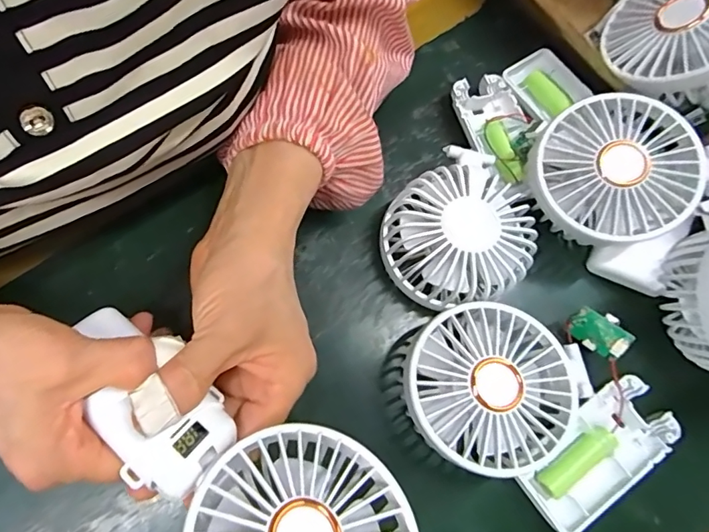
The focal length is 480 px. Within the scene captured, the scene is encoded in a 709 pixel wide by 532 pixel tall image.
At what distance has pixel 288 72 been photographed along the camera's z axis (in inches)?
9.92

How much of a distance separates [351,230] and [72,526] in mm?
239

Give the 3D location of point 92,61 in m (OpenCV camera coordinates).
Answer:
(-0.104, -0.081, 0.173)

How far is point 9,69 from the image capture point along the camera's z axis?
0.16 meters

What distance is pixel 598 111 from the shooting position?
0.30 m

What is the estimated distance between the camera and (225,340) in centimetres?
19.3

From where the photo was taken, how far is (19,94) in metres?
0.16

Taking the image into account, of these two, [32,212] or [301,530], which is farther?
[32,212]

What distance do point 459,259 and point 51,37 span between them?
0.737 feet

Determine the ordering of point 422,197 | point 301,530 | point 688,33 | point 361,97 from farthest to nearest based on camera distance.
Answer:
point 688,33
point 422,197
point 361,97
point 301,530

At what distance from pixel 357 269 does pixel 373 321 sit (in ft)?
0.12

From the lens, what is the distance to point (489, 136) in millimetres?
338

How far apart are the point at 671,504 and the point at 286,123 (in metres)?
0.30

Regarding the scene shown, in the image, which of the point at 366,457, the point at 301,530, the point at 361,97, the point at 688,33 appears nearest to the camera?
the point at 301,530

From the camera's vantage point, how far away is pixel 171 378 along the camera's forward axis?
191mm

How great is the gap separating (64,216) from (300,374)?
0.14 metres

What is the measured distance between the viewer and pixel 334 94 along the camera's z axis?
24.9 cm

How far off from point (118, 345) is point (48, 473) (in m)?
0.05

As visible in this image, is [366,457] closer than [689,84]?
Yes

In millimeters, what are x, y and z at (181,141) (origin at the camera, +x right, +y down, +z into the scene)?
(-86, -62, 222)

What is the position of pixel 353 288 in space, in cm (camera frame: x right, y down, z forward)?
(-0.3, 1.4, 31.5)

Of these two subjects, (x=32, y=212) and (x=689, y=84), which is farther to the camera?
(x=689, y=84)

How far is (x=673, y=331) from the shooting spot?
1.028 feet
